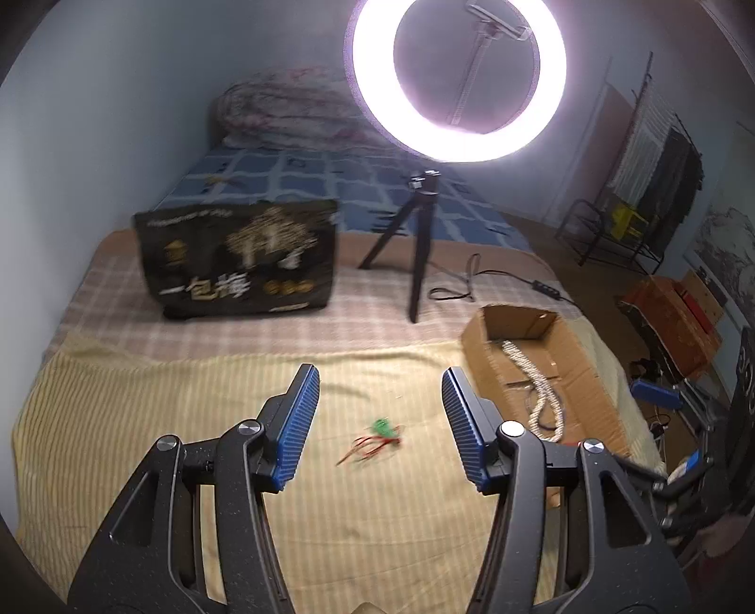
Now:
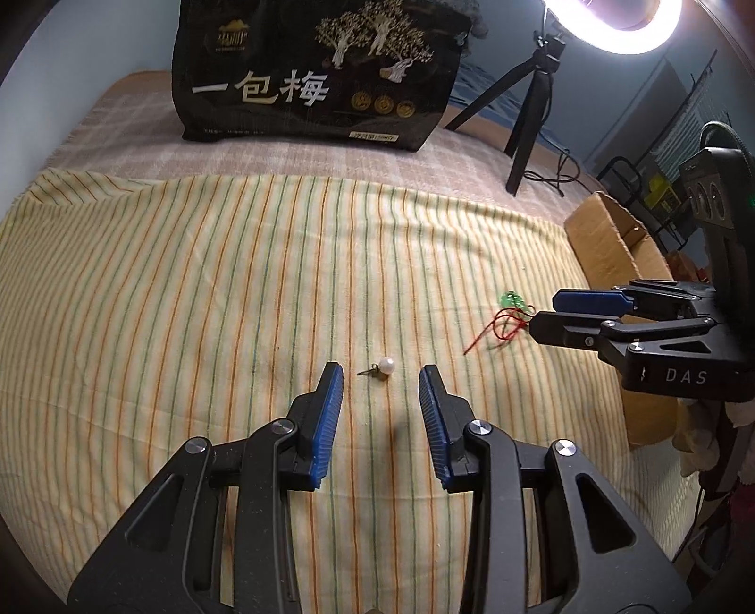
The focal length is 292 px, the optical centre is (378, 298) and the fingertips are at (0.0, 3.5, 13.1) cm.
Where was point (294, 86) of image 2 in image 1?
[225, 285]
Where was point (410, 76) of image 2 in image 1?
[303, 260]
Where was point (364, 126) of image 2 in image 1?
[280, 303]
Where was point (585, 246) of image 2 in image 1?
[473, 357]
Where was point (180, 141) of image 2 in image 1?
[162, 320]
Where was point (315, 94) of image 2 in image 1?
[241, 288]
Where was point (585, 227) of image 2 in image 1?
[471, 342]
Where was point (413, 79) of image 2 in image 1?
[305, 262]
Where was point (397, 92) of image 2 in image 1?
[295, 275]
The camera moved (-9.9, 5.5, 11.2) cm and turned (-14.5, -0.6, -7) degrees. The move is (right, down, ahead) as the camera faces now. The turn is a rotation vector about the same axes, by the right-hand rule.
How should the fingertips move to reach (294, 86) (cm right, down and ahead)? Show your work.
In image 1: (225, 285)
Lens distortion: too large to triangulate
Depth by eye ≈ 17.6 cm
Right of the camera ≈ -6.5 cm
Down from the camera ≈ -16.5 cm
Offset = (right, down, depth) - fingertips = (-6.5, -16.5, 17.6) - (0.0, 3.5, 13.1) = (-6.5, -20.0, 4.5) cm
Would closing now pinch that exact spot? no
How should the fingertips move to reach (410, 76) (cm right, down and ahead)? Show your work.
In image 1: (303, 260)
Lens distortion: too large to triangulate
Depth by eye ≈ 19.1 cm
Right of the camera ≈ 2.7 cm
Down from the camera ≈ -18.5 cm
Offset = (right, down, depth) - fingertips = (2.7, -18.5, 19.1) - (0.0, 3.5, 13.1) = (2.7, -22.0, 6.0) cm
Would closing now pinch that exact spot? no
